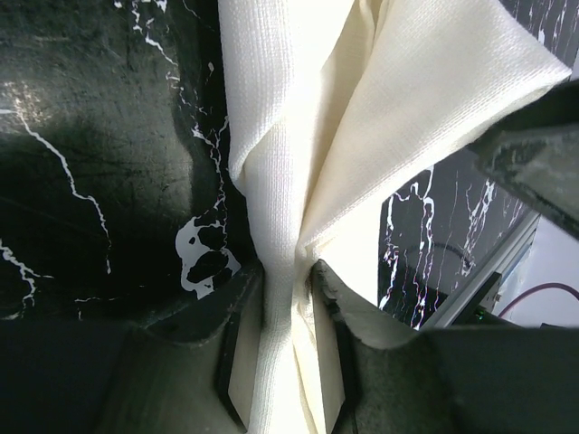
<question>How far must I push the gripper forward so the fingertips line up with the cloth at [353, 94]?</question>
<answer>Roughly 0.042 m.</answer>
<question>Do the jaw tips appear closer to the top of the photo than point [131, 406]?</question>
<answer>Yes.</answer>
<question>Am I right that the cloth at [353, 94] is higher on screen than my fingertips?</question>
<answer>Yes.</answer>
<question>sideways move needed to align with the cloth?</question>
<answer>From here, 0.025 m right.</answer>
